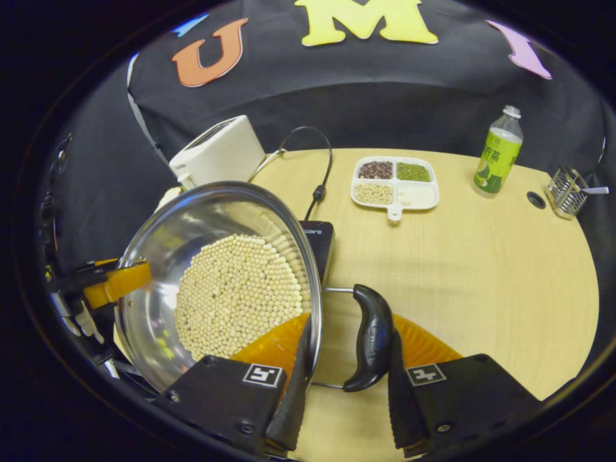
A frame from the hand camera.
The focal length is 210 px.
camera-to-spot at (304, 87) distance ... 44.3 cm
camera-to-spot at (206, 136) distance ... 44.0 cm
camera-to-spot at (371, 299) distance ... 11.6 cm
camera-to-spot at (492, 304) distance ... 17.6 cm
camera-to-spot at (350, 346) distance ... 21.2 cm
camera-to-spot at (482, 202) distance ... 28.0 cm
range to the spot at (393, 297) ... 23.8 cm
distance from the spot at (371, 299) to the spot at (206, 136) ... 55.3 cm
